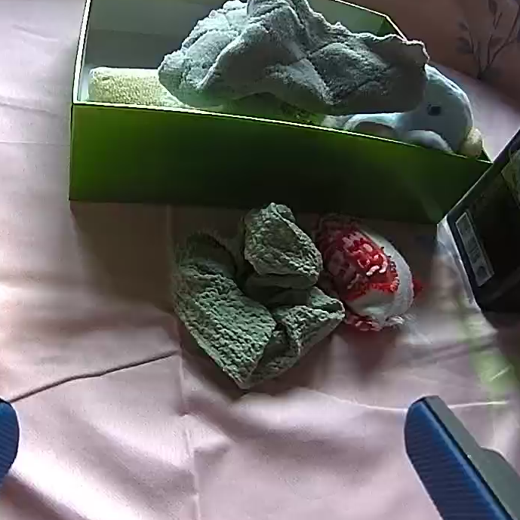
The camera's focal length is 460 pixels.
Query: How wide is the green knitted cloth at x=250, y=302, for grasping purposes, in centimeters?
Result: About 7.3 centimeters.
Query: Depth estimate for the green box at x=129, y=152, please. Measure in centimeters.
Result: Around 22.7 centimeters.
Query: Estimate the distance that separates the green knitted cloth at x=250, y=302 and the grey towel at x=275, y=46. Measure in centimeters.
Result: 13.2 centimeters or so.
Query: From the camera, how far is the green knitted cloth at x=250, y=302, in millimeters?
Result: The camera is 223 millimeters from the green knitted cloth at x=250, y=302.
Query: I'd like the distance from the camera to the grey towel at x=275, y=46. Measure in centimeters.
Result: It's roughly 21.9 centimeters from the lens.
